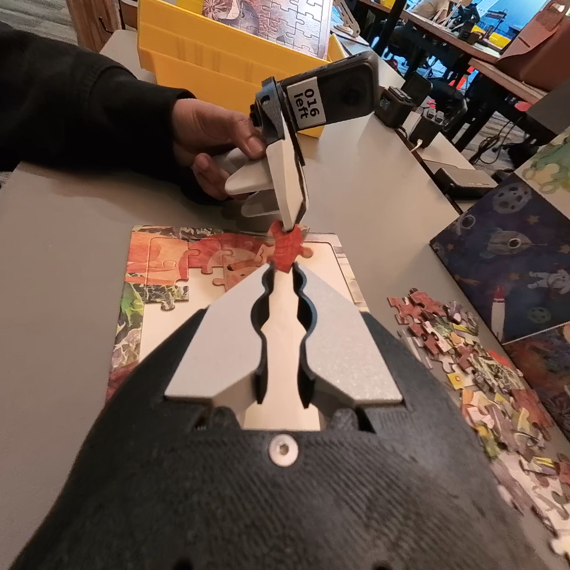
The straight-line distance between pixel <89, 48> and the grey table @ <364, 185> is 1.797 m.
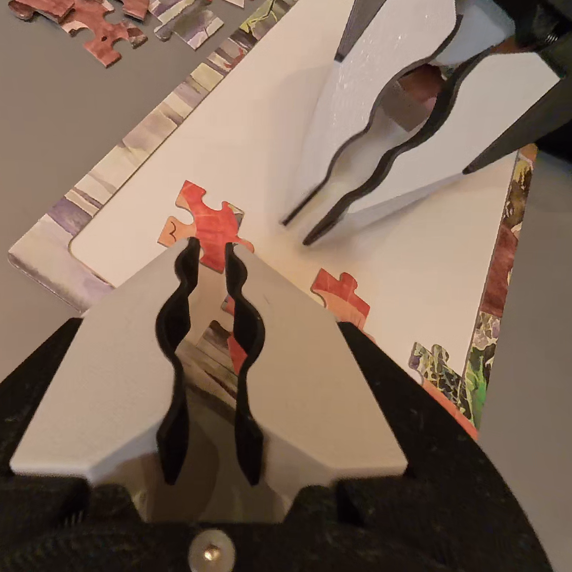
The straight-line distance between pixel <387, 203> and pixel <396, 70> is 0.047 m.
